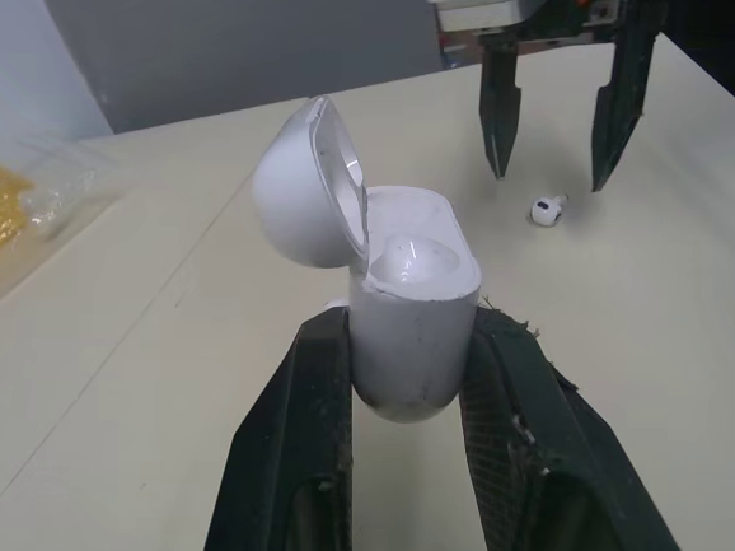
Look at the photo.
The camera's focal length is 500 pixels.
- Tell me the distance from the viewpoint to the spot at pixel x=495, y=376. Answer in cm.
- 7.0 centimetres
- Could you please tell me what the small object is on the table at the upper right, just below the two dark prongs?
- A white wireless earbud
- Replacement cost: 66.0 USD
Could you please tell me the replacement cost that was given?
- The replacement cost given is 66.0 USD.
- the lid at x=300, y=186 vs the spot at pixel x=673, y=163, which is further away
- the spot at pixel x=673, y=163
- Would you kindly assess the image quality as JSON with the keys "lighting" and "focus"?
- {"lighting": "adequate, slightly dim", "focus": "somewhat soft"}
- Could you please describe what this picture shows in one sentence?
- A dark two-fingered gripper holds an open white earbud case above a pale tabletop, while a second gripper hovers near a small white earbud on the table.
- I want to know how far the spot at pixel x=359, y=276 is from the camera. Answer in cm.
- 7.8 centimetres
